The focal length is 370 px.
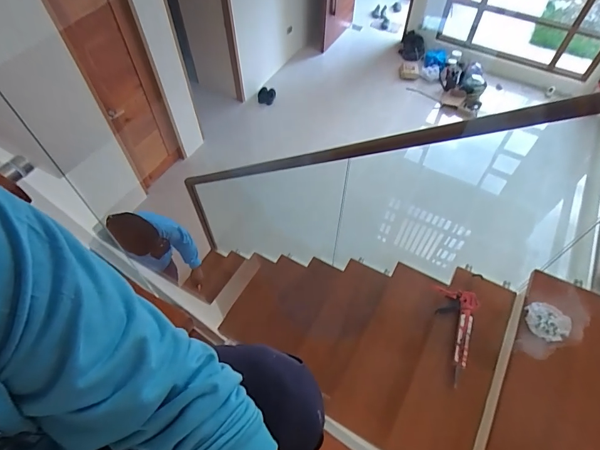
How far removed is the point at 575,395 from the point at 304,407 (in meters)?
1.428

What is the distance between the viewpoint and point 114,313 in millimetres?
264

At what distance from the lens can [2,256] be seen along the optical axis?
0.614 feet

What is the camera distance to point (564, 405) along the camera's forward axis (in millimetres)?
1327

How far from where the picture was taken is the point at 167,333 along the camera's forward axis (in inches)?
11.74

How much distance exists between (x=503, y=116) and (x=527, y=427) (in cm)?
109.3

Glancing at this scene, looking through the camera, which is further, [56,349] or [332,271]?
[332,271]

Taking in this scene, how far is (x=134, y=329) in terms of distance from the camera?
26.1cm

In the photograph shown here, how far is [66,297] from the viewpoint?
214 mm

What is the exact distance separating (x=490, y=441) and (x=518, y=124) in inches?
43.63

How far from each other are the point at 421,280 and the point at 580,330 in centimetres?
71.6

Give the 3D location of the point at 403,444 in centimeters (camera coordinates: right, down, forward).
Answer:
(40.5, 85.8, 146.3)

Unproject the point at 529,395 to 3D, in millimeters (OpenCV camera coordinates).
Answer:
(858, 636, 1398)

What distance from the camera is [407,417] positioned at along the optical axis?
153.8cm

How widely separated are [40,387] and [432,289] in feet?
6.119

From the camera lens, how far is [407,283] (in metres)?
2.088

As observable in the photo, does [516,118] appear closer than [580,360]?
Yes

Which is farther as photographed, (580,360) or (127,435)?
(580,360)

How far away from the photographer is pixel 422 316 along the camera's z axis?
73.98 inches

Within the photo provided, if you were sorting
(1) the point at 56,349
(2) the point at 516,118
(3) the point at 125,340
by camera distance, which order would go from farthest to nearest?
(2) the point at 516,118 → (3) the point at 125,340 → (1) the point at 56,349

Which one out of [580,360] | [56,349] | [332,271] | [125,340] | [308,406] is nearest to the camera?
[56,349]

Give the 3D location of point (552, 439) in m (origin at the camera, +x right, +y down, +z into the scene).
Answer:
(0.860, 0.731, 1.276)

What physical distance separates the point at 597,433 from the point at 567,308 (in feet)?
1.494
